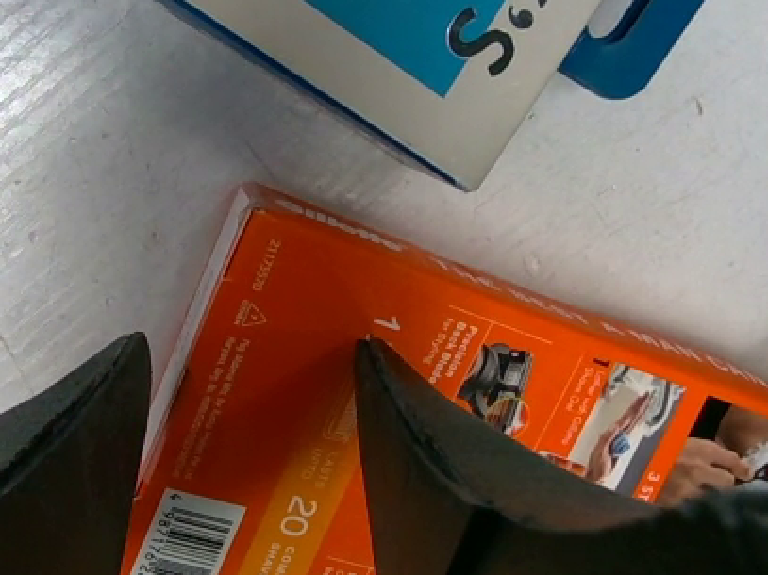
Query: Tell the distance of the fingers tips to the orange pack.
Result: 4.8 cm.
